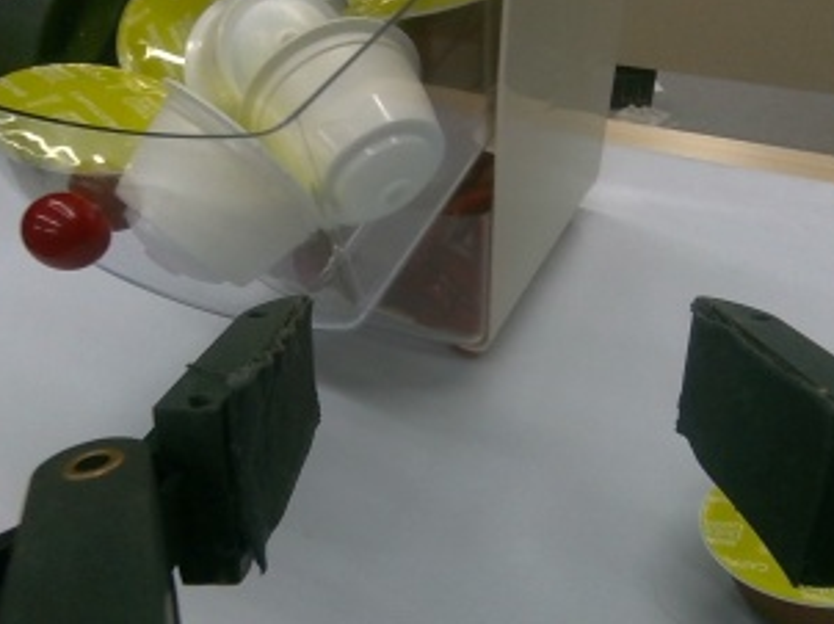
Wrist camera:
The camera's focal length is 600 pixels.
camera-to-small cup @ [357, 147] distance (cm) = 14
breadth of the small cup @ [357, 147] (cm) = 5
